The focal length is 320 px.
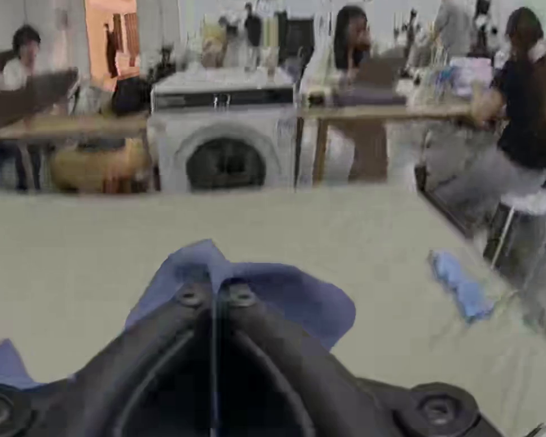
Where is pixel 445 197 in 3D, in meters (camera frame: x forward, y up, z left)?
(1.620, 0.067, -0.939)

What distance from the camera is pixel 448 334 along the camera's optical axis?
0.532 metres

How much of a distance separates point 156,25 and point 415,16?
5016 mm

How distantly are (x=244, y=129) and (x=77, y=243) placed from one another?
781mm

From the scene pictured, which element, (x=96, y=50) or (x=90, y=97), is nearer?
(x=90, y=97)

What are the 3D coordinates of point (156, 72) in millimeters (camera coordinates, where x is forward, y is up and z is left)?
(2219, 1136, 911)

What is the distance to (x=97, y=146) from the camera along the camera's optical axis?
1.782 metres

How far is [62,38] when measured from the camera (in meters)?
4.440

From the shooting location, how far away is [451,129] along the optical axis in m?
3.437

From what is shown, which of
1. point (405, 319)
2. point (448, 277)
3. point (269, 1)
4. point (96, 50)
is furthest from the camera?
point (269, 1)

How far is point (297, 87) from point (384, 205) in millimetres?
618

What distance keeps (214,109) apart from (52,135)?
732 millimetres

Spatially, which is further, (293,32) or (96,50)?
(293,32)

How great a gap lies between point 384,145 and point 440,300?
144.8 centimetres

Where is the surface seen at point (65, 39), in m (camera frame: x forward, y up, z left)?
(4.536, 3.290, 3.934)

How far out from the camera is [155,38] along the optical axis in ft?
16.629

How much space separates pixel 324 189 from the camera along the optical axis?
102.7 cm

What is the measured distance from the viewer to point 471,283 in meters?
0.631

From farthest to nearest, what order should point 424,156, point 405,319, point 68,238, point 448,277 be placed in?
point 424,156
point 68,238
point 448,277
point 405,319

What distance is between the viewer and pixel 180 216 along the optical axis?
2.921ft

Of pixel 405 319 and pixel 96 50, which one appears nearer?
pixel 405 319

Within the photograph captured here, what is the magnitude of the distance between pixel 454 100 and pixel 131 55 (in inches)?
233.75

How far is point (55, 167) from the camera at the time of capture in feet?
4.996
